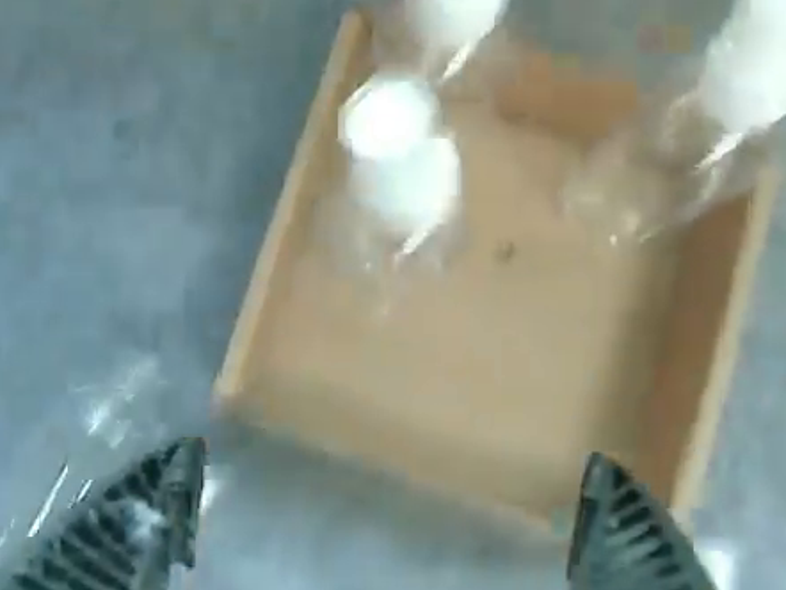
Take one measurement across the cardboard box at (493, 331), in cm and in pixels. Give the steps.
Real span ≈ 15.6 cm
Edge pixels: (440, 489), (582, 69)
Span in the image = √((582 − 440)² + (489 − 69)²) = 443 px
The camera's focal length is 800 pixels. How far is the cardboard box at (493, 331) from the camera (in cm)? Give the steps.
Distance from the camera = focal length × real span / span in the image = 800 × 15.6 / 443 = 28.2 cm
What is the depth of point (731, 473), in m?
0.29
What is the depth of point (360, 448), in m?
0.29
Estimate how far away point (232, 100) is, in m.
0.32
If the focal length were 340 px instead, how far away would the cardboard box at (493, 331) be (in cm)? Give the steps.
Distance from the camera = focal length × real span / span in the image = 340 × 15.6 / 443 = 12.0 cm
